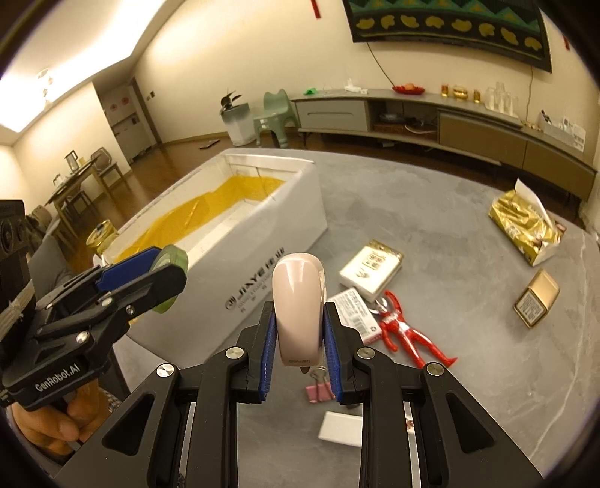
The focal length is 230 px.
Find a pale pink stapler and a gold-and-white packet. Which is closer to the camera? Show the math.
Pale pink stapler: pixel (298, 312), depth ≈ 10.5 cm
Gold-and-white packet: pixel (371, 267), depth ≈ 27.0 cm
Depths: 10.5 < 27.0
Closer: pale pink stapler
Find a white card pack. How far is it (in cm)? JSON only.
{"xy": [356, 312], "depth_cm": 24.6}
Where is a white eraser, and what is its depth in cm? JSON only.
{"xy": [343, 428], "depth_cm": 15.7}
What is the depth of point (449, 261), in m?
0.273
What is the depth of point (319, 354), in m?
0.108
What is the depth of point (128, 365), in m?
0.264
